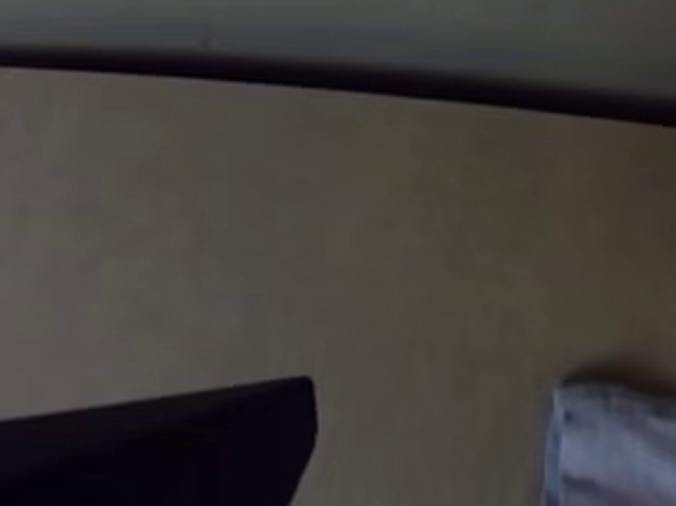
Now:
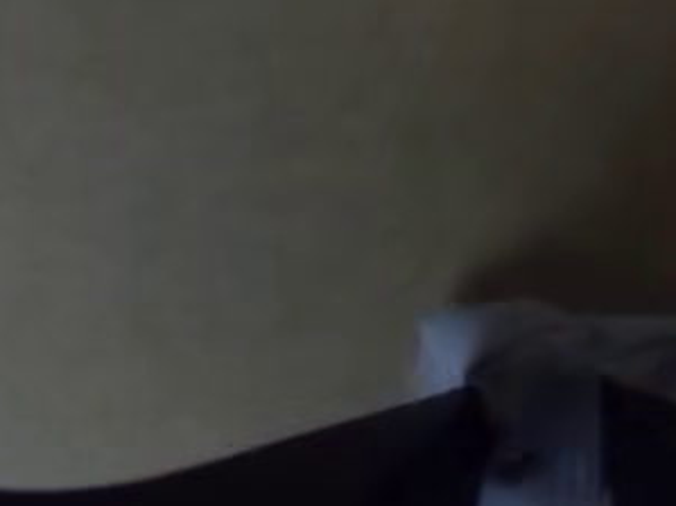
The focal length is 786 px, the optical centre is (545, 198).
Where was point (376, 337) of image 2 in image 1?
[515, 405]
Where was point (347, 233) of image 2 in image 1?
[499, 338]
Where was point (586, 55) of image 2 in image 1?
[656, 244]
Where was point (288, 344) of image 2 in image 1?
[455, 404]
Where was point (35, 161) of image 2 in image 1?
[248, 252]
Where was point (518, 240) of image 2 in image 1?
[608, 354]
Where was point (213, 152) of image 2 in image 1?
[405, 272]
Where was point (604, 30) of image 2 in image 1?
[667, 229]
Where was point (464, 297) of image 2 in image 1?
[573, 385]
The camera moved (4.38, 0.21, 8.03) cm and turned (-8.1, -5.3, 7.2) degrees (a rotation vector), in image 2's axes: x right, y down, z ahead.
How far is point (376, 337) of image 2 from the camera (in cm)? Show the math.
Match in image 1: (515, 405)
Lens distortion: small
With the camera's turn undone = (515, 405) rotated by (8.1, 5.3, -7.2) degrees = (606, 288)
Shift in x = 606 - 376 = 230 px
Pixels from centre = 606 - 545 = 61 px
Depth = (focal length · move right - pixels from centre · move ahead) / shift = (786 · 4.38 - 61 · 8.03) / 230 = (3442.68 - 489.83) / 230 = 2952.85 / 230 = 12.8 cm
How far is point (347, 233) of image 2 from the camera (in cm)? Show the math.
Match in image 1: (499, 338)
Lens distortion: small
With the camera's turn undone = (499, 338) rotated by (8.1, 5.3, -7.2) degrees = (583, 226)
Shift in x = 583 - 347 = 236 px
Pixels from centre = 583 - 545 = 38 px
Depth = (focal length · move right - pixels from centre · move ahead) / shift = (786 · 4.38 - 38 · 8.03) / 236 = (3442.68 - 305.14) / 236 = 3137.54 / 236 = 13.3 cm
